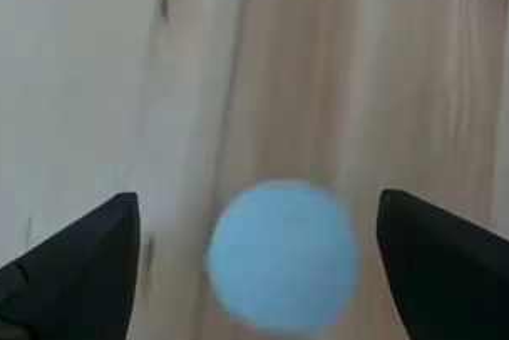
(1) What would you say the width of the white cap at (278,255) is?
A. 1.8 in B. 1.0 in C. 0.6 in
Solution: B.
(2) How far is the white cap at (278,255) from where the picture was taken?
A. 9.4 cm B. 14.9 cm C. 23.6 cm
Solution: A.
